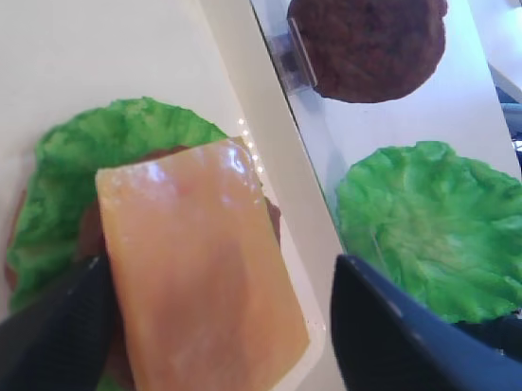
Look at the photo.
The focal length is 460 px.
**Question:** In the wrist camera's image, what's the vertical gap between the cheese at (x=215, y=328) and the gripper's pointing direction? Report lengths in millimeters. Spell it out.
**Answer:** Down: nineteen millimetres.

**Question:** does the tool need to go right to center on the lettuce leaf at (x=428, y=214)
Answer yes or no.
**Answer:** Yes.

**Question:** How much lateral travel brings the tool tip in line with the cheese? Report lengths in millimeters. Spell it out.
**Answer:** Left: two millimetres.

